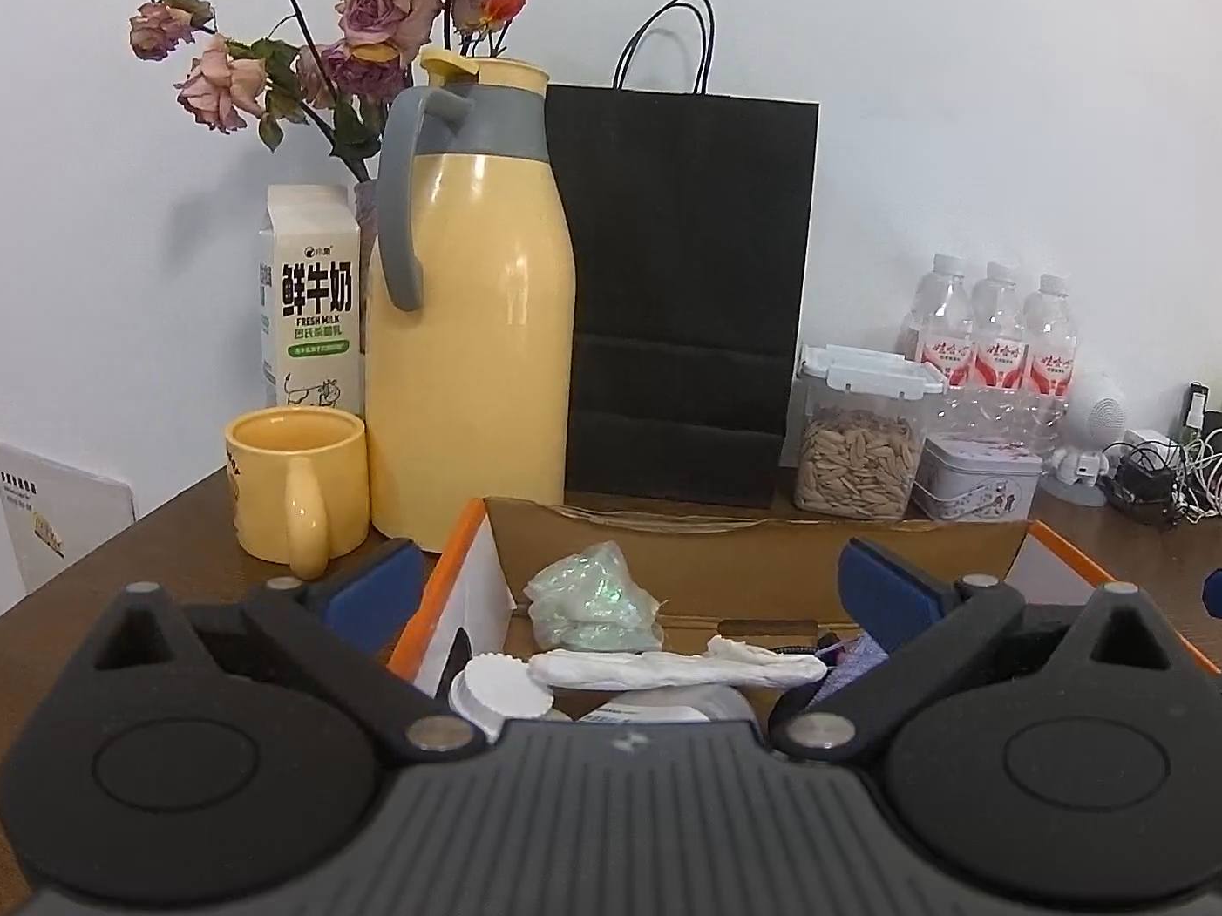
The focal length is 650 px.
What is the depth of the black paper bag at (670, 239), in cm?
52.8
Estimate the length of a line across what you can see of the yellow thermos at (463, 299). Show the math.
Real size ≈ 13.7 cm
Edges: (362, 294), (574, 306)
Size in pixels = sqrt((574 - 362)^2 + (306 - 294)^2) = 212 px
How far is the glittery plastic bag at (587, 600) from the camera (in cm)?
30.7
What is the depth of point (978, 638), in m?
0.075
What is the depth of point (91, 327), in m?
0.660
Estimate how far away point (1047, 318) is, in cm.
56.5
